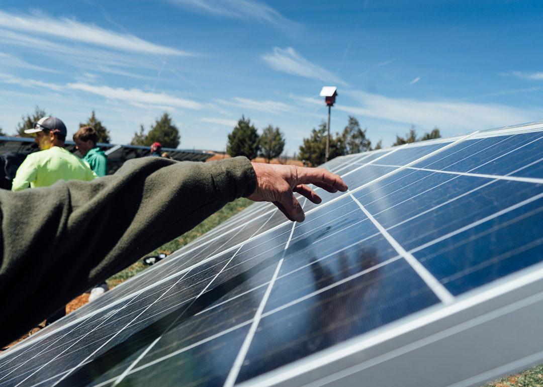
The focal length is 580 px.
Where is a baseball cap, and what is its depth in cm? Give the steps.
Pixel: (48, 126)
Edges: (24, 129), (66, 126)
Span in the image = √((66 - 24)² + (129 - 126)²) = 42 px
Actual span ≈ 25.6 cm
Depth = focal length × actual span / span in the image = 580 × 25.6 / 42 = 353.5 cm
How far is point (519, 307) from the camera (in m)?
1.409
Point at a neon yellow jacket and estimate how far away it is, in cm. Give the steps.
Pixel: (50, 169)
Edges: (15, 174), (87, 164)
Span in the image = √((87 - 15)² + (174 - 164)²) = 73 px
Actual span ≈ 42.6 cm
Depth = focal length × actual span / span in the image = 580 × 42.6 / 73 = 338.5 cm
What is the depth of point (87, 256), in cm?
169.1
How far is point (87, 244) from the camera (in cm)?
168.3
